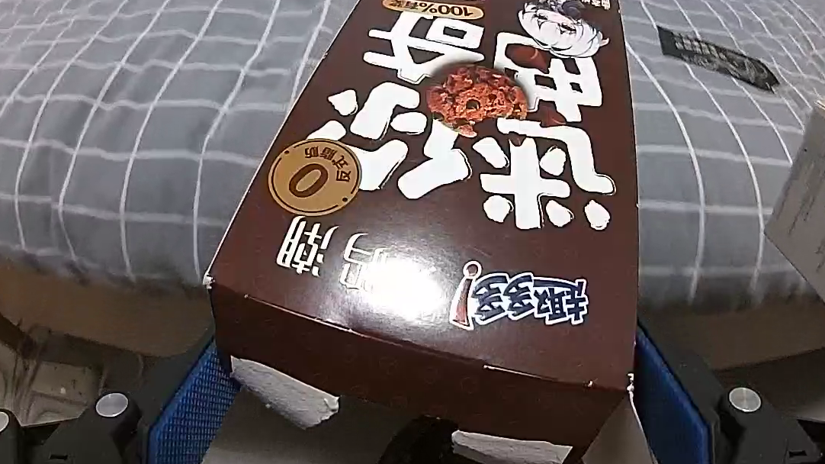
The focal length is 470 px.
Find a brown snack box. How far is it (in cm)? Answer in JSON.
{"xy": [398, 256], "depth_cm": 9.3}
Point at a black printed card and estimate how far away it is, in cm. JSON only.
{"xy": [690, 49], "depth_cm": 35.8}
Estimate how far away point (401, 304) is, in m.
0.087
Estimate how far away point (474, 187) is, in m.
0.105
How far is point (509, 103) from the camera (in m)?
0.121
